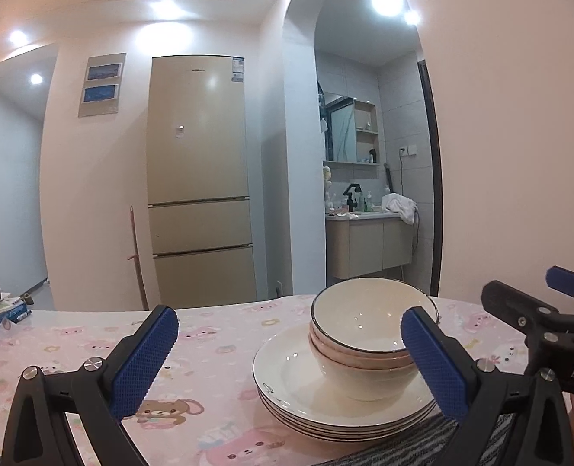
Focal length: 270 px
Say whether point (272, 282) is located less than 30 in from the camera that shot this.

no

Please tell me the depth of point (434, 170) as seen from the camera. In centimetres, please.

188.7 cm

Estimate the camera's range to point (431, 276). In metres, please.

1.995 m

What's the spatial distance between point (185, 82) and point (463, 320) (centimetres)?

148.5 cm

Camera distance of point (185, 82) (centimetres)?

115.6 cm

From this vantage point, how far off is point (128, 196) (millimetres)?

1520 mm

